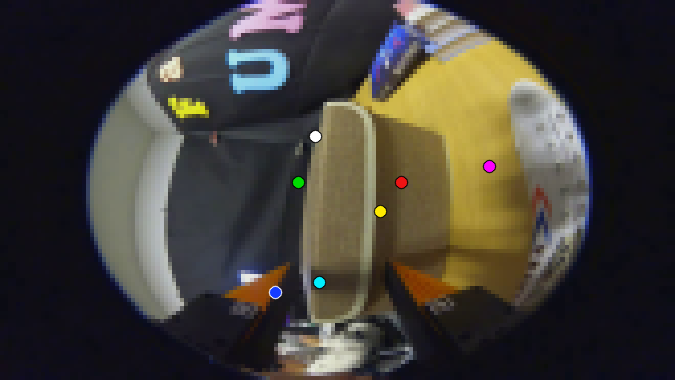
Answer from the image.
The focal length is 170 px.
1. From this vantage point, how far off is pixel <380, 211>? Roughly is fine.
6 inches
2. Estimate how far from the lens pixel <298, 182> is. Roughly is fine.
43 inches
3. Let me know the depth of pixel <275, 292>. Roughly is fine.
3 inches
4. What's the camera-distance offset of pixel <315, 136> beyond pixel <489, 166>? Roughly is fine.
38 inches
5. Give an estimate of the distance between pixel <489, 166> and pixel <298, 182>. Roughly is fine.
42 inches
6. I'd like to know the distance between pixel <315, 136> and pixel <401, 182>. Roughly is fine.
42 inches
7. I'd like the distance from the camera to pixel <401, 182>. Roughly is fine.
7 inches
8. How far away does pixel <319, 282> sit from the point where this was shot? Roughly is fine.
5 inches
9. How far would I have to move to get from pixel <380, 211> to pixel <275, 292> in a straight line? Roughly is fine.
5 inches
